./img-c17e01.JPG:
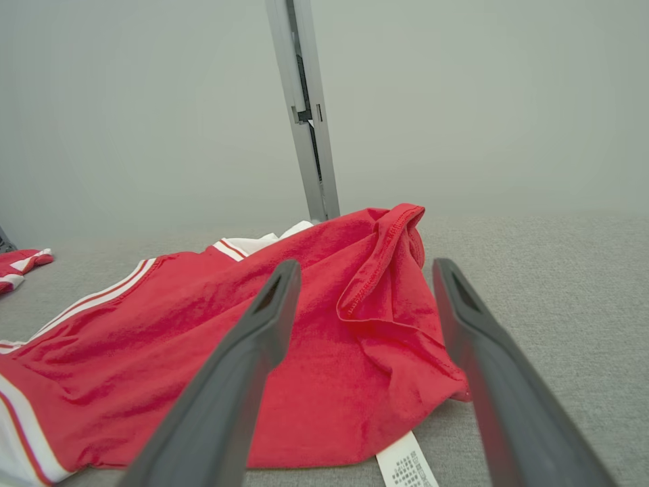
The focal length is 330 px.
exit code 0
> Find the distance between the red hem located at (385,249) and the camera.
~25.1cm.
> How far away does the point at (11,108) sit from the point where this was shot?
~82.6cm.
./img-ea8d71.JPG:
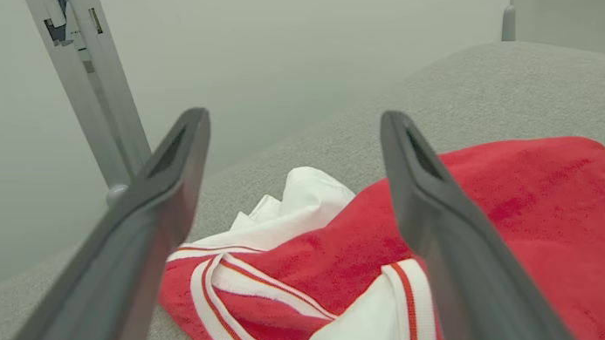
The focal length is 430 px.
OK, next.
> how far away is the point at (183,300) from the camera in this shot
~26.6cm.
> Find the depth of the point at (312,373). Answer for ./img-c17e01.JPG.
~24.0cm.
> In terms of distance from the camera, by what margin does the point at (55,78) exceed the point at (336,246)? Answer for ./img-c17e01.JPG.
~47.1cm.
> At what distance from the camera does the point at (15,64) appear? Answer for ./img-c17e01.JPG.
~76.9cm.
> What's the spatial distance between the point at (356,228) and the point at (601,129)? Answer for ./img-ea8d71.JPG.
~27.0cm.
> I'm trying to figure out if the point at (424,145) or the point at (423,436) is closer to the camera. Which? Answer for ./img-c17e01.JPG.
The point at (423,436).
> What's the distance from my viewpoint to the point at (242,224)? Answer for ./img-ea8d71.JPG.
~31.2cm.
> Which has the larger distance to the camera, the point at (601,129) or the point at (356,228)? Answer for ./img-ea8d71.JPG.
The point at (601,129).
